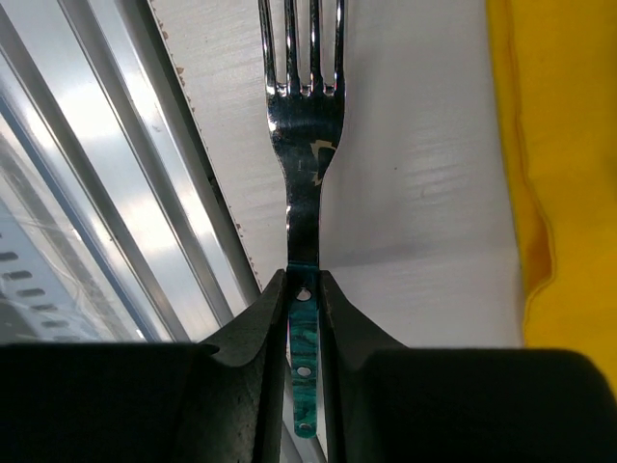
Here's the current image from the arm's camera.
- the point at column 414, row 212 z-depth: 5 inches
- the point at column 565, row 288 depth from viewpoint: 6 inches
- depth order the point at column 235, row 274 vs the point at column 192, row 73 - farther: The point at column 235, row 274
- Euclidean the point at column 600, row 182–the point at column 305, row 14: 4 inches
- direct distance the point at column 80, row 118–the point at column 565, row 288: 7 inches
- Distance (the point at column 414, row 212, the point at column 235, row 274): 3 inches
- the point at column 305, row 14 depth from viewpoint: 4 inches
